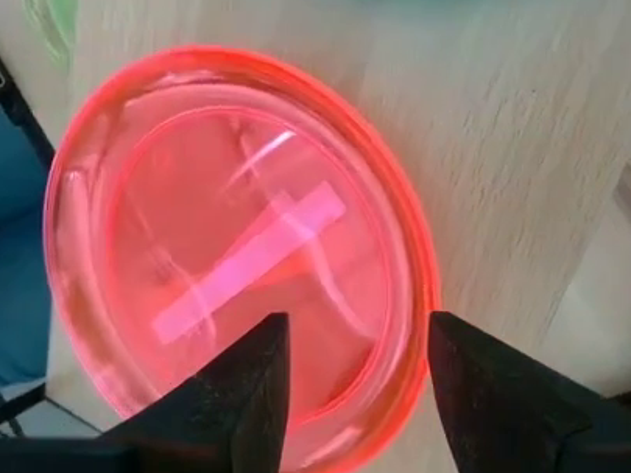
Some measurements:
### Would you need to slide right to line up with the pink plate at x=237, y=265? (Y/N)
N.

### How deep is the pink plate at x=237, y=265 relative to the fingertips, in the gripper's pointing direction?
0.075 m.

